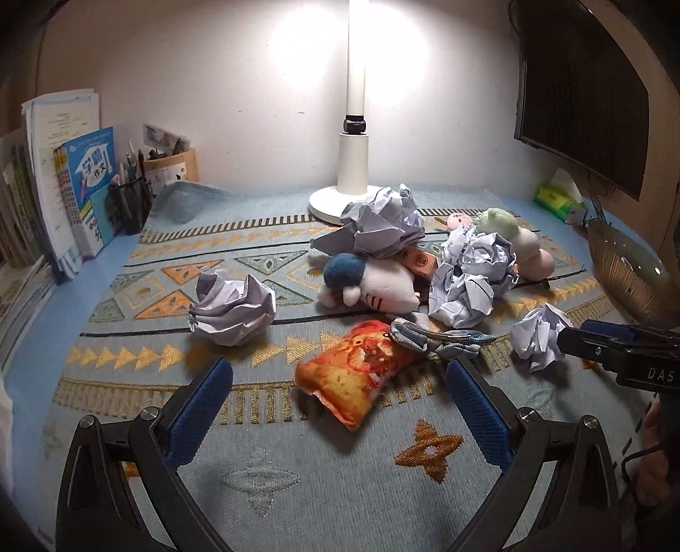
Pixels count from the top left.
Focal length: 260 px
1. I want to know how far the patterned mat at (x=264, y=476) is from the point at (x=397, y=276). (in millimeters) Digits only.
169
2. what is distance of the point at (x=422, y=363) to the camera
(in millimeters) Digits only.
179
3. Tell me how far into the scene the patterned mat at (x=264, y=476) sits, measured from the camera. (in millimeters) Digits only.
114
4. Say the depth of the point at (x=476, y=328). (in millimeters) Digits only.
205
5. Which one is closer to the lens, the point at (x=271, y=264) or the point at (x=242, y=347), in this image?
point at (x=242, y=347)
